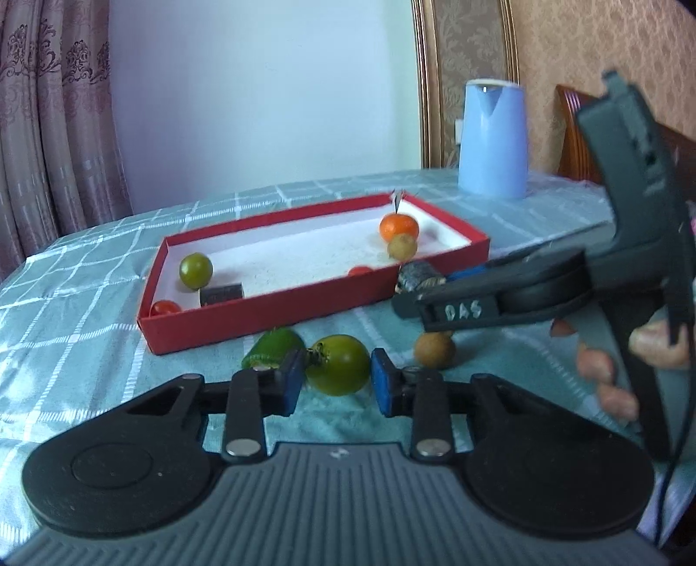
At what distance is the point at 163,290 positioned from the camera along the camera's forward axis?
0.28m

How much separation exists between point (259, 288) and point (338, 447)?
24.3 centimetres

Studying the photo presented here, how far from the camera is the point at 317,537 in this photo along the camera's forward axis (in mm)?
38

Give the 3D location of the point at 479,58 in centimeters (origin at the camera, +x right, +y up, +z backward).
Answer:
(50.4, 78.4, -89.7)

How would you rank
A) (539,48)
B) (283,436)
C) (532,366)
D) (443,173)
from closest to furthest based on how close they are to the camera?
(283,436) < (532,366) < (443,173) < (539,48)

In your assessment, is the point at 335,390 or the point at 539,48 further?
the point at 539,48

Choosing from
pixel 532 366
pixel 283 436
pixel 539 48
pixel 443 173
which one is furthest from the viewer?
pixel 539 48

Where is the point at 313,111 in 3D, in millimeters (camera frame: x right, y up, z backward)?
(-95, 602, -1078)

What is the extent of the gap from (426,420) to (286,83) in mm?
1224

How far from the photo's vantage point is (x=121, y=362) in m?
0.20

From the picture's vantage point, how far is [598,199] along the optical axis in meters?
0.56

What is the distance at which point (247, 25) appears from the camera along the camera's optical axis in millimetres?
900

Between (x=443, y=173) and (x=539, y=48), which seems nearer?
(x=443, y=173)

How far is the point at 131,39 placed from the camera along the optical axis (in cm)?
84.3

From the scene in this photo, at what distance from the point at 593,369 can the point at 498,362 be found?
0.223 feet

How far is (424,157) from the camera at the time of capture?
1057 mm

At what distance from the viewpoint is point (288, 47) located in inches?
37.75

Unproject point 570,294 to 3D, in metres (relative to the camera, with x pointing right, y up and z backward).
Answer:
(0.086, -0.007, -0.098)

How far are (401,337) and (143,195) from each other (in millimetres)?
1344

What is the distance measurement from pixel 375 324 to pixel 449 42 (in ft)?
3.69

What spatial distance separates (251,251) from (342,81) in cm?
95.5

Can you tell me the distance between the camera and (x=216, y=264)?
0.34 metres

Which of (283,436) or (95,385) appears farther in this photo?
(95,385)
